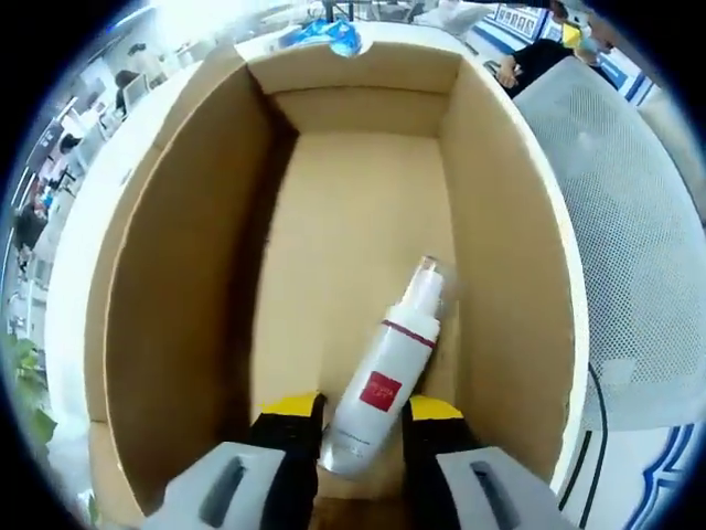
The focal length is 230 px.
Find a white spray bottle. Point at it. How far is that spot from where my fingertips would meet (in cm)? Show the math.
Where the fingertips would meet: at (359, 377), depth ≈ 12.4 cm
White spray bottle: at (386, 381), depth ≈ 9.5 cm
Ahead = object depth - fingertip depth = 9.5 - 12.4 = -2.9 cm
Right of the fingertips ≈ 1.2 cm
Down from the fingertips ≈ -1.0 cm
Total distance = √(ahead² + right² + down²) = √((-2.9)² + 1.2² + (-1.0)²) = 3.3 cm
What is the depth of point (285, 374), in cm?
12.7
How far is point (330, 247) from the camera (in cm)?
14.5
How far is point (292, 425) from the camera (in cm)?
7.5
